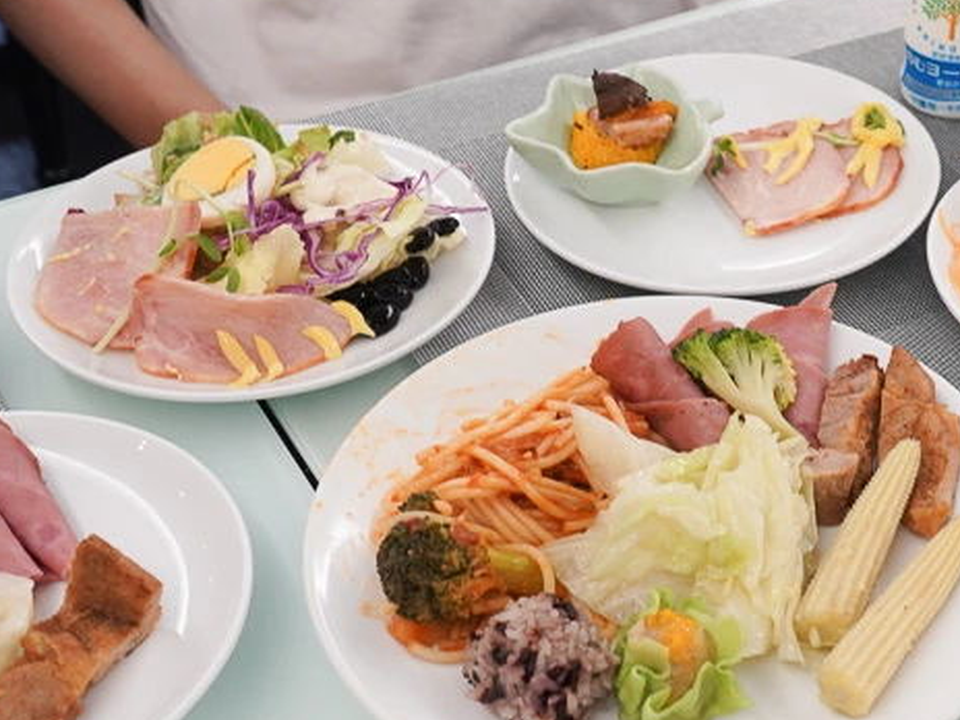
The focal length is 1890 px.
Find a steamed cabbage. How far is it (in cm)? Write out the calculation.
Location: (704, 538)
Edges: (557, 567), (814, 516)
Span in the image = √((814 − 557)² + (567 − 516)²) = 262 px
True span ≈ 8.1 cm
Distance from the camera = focal length × true span ÷ span in the image = 1890 × 8.1 ÷ 262 = 58.4 cm
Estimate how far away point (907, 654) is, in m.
0.574
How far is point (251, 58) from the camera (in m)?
0.991
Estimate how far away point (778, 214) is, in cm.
77.3
